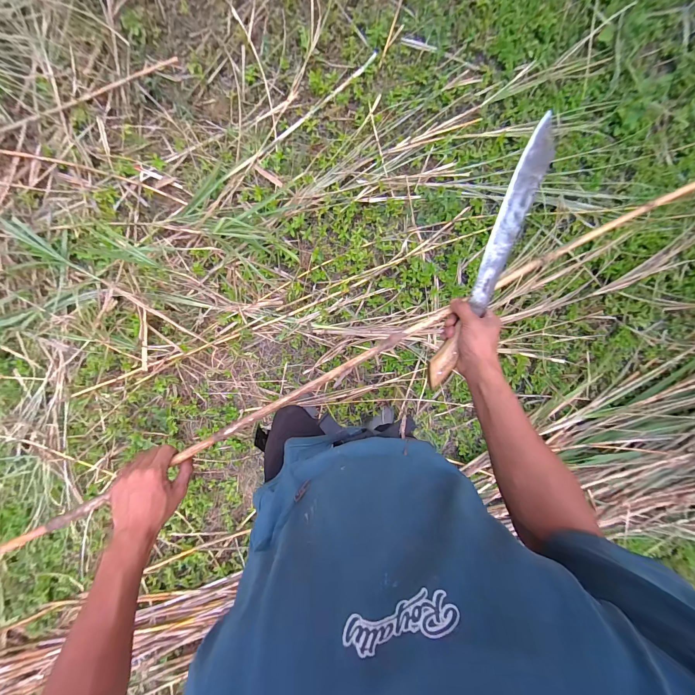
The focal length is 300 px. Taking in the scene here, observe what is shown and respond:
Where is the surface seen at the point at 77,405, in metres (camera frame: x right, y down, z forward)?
(-1.288, 0.278, 1.454)

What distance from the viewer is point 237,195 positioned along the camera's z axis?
54.10 inches

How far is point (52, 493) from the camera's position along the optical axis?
1.467 m

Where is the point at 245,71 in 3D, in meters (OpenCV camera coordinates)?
(-0.458, -1.233, 1.361)

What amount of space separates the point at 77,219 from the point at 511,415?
1.872 meters

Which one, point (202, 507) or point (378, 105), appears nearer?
point (378, 105)

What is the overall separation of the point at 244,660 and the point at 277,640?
2.0cm

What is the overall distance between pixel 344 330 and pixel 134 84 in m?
1.446

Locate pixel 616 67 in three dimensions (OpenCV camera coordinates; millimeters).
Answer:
(1280, -1328, 1447)

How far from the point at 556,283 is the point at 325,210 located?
110.0 centimetres

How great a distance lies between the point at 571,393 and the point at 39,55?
2.803 metres

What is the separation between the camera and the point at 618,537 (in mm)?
1359

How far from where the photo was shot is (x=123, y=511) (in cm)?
42.1

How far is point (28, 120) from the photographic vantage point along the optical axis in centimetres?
138.2

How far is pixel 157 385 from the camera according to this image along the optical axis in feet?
4.542

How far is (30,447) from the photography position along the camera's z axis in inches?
57.51

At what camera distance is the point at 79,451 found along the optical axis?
1430 mm

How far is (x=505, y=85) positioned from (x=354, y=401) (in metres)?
1.573

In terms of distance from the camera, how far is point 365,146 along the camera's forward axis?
1.320 m
